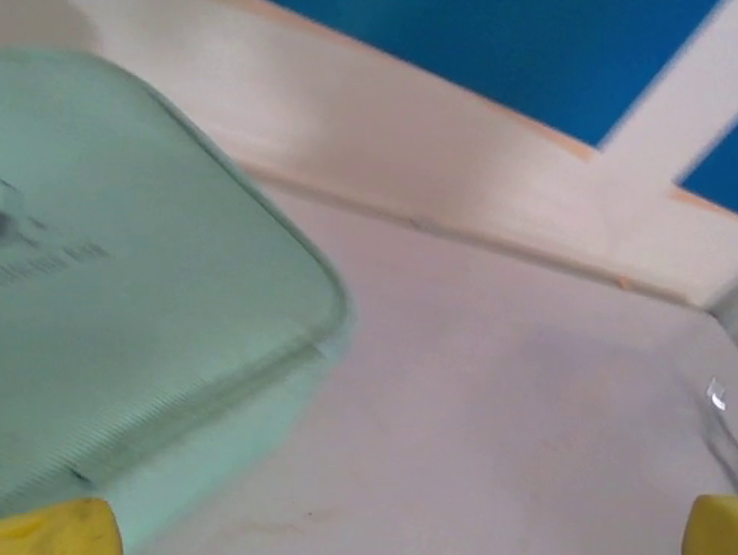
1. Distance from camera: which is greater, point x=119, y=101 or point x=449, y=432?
Point x=449, y=432
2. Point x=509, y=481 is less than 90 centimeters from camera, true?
Yes
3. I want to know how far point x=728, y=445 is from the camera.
55.8 centimeters
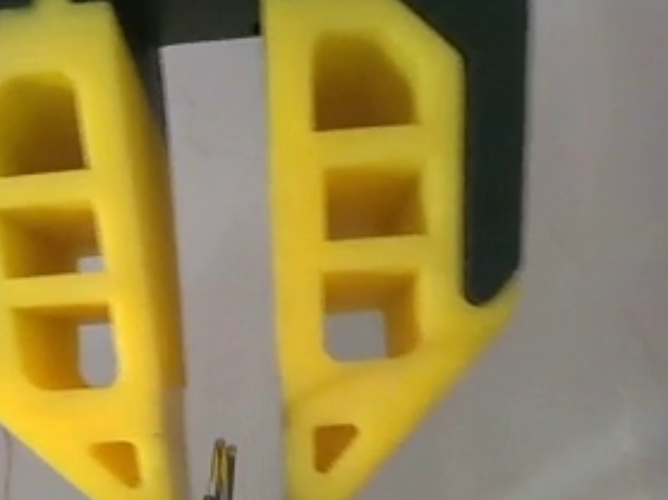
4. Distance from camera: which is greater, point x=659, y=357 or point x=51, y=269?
Point x=659, y=357
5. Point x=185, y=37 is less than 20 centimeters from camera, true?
Yes
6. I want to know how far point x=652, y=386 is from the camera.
29.0 centimeters
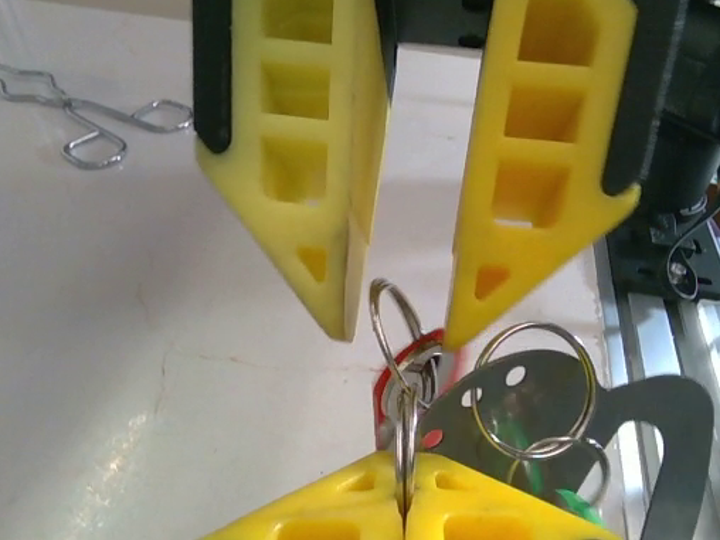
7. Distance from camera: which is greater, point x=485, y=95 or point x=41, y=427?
Point x=41, y=427
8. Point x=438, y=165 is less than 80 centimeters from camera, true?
Yes
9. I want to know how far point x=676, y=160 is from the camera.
33.8 centimeters
